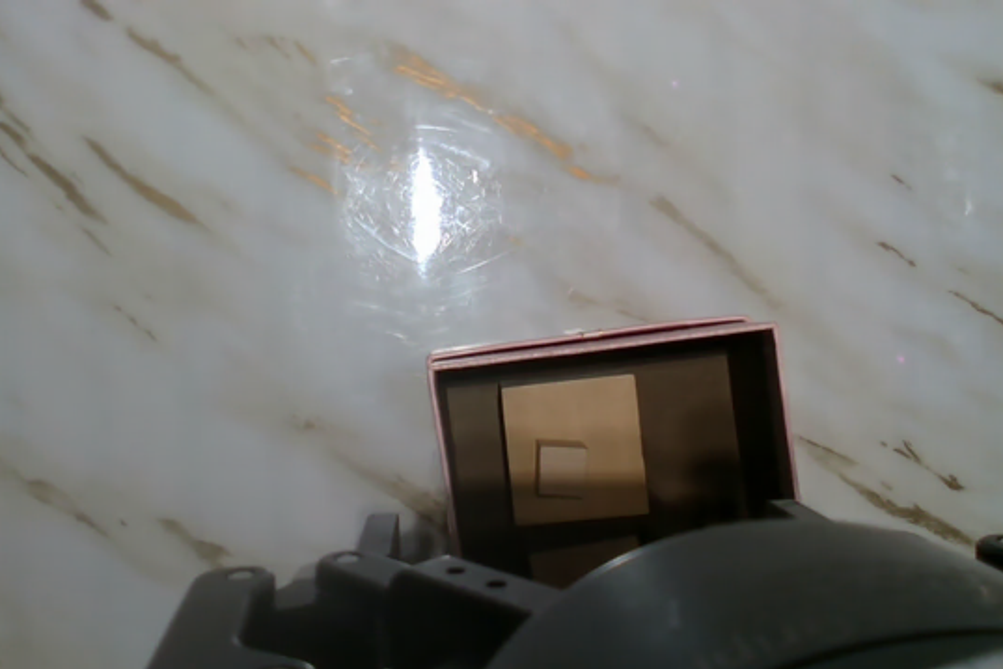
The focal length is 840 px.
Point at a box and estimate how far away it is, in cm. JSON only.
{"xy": [616, 446], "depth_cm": 36.1}
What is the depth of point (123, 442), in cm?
42.8
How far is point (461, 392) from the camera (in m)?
0.376
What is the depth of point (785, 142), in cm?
42.4
